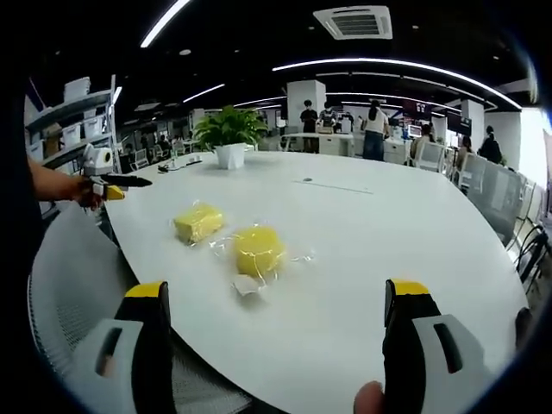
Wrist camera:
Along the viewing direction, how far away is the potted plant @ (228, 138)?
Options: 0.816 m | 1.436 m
0.816 m
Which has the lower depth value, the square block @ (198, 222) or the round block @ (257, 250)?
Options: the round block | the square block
the round block
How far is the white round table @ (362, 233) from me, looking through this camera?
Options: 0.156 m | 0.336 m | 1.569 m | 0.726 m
0.336 m
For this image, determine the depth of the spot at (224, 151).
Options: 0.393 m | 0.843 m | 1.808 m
0.843 m
